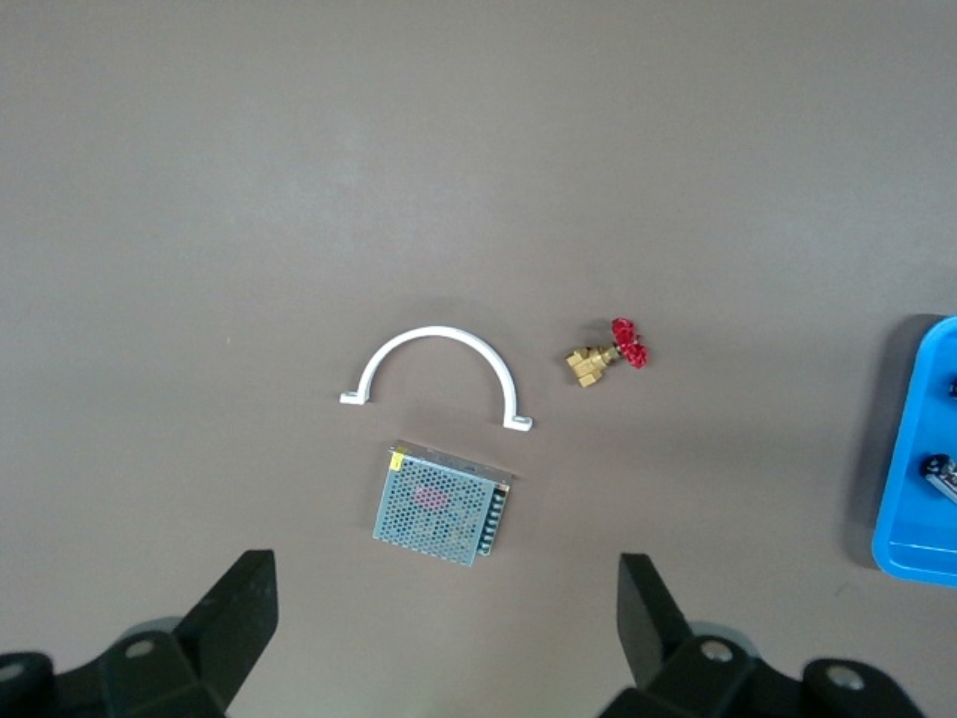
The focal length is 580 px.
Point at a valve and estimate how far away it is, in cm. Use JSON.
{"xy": [589, 362], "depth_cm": 57.0}
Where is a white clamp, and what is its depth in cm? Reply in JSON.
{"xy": [516, 422], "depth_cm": 58.7}
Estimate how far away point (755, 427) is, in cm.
58.6
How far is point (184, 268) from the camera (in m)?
0.618
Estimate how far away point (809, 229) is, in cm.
55.0
